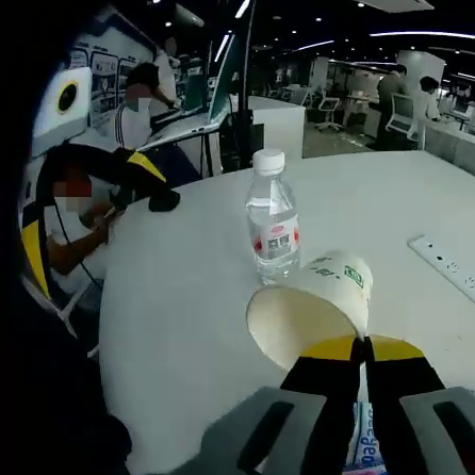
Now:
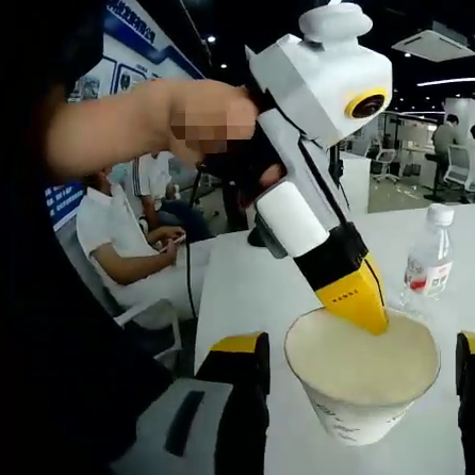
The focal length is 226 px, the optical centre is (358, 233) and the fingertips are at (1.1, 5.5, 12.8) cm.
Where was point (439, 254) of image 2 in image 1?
[270, 209]
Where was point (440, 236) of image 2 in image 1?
[271, 188]
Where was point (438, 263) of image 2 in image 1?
[271, 221]
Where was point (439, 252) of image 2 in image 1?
[270, 207]
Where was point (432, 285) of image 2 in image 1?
[271, 247]
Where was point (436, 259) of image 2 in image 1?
[267, 215]
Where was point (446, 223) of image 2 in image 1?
[275, 170]
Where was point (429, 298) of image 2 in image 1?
[275, 262]
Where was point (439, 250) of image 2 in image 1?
[270, 205]
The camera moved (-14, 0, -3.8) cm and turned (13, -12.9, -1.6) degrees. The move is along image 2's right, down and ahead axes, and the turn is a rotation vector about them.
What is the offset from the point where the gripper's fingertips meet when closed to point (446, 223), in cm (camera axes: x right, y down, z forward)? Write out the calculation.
Same point in image 1: (275, 170)
Lens distortion: too large to triangulate
Depth: about 26.3 cm
Right of the camera: about 10.9 cm
Down from the camera: about -1.3 cm
From the fingertips = (right, down, depth) - fingertips = (10.9, -1.3, 26.3) - (1.1, 5.5, 12.8) = (9.8, -6.8, 13.5) cm
Would closing now pinch that exact spot? no
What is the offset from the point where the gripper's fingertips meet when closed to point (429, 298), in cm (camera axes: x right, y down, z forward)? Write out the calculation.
Same point in image 1: (275, 262)
Lens distortion: too large to triangulate
Depth: about 29.1 cm
Right of the camera: about 9.9 cm
Down from the camera: about 8.9 cm
From the fingertips = (right, down, depth) - fingertips = (9.9, 8.9, 29.1) - (1.1, 5.5, 12.8) = (8.8, 3.4, 16.3) cm
Would closing now pinch that exact spot? no
